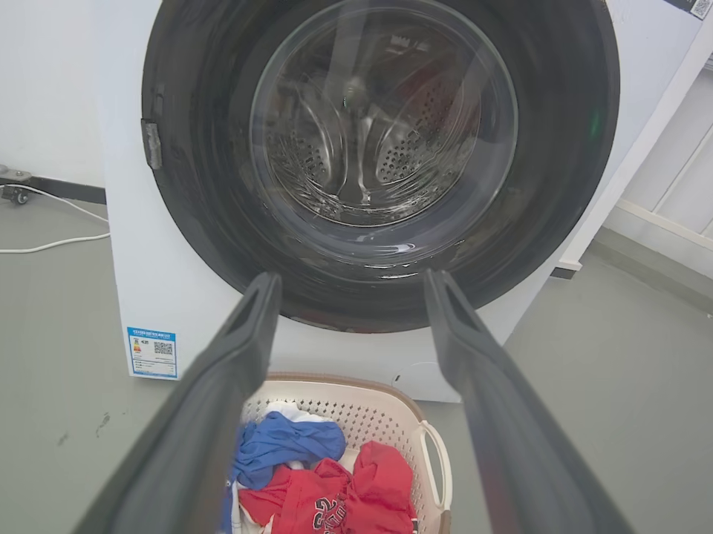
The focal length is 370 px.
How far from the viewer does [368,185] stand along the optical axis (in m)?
0.488

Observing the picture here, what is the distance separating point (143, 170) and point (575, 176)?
488 mm

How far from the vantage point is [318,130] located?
43.7 centimetres

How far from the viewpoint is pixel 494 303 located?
1.849ft

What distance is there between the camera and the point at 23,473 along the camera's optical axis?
49.2cm

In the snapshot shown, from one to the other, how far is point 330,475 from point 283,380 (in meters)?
0.145

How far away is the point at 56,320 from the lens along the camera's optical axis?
0.702 m

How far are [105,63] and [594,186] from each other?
1.741 ft

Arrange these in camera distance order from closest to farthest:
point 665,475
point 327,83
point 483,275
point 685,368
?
point 327,83, point 483,275, point 665,475, point 685,368

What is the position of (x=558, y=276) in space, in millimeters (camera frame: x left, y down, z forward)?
(-741, 34, 1317)

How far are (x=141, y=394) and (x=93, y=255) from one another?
43.4 centimetres

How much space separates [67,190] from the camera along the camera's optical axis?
101.6 cm

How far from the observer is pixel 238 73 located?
36.0cm

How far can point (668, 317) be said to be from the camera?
49.79 inches

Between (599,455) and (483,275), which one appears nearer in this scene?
(483,275)

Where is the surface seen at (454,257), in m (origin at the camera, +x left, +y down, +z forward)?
(-0.130, -0.013, 0.484)

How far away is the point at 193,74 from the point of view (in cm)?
33.9

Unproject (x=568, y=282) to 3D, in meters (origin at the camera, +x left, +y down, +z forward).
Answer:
(-0.777, 0.059, 1.311)

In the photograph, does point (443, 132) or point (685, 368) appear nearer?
point (443, 132)

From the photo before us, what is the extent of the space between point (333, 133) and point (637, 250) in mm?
1779

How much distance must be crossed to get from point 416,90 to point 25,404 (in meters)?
0.735

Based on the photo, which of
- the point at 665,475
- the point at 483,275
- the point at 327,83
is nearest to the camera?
the point at 327,83
